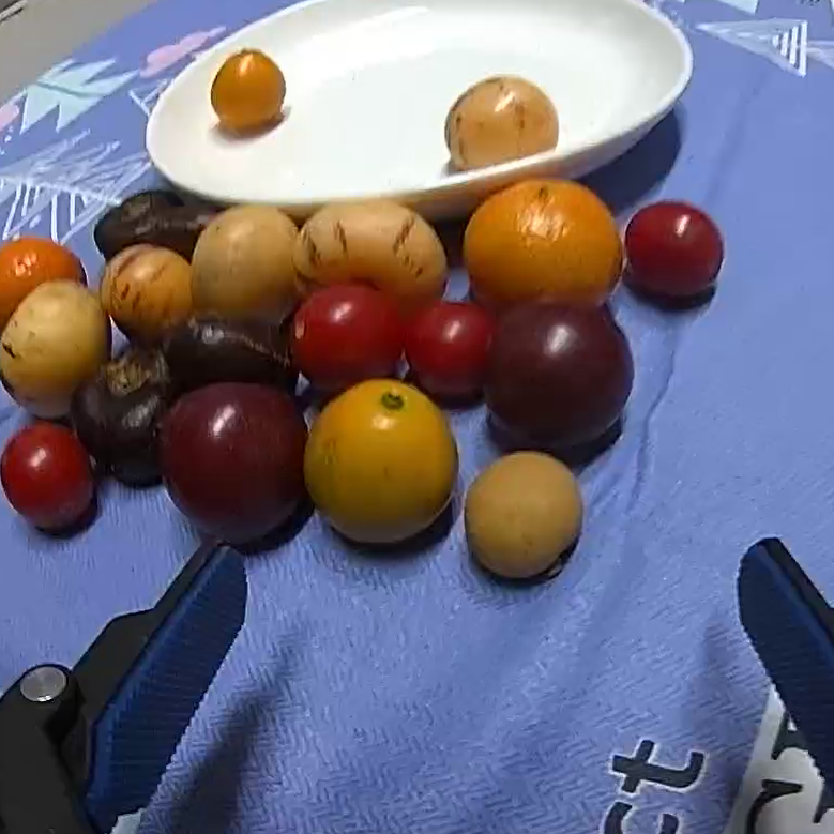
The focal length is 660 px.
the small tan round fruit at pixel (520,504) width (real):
0.026 metres
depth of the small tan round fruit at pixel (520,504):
0.142 metres
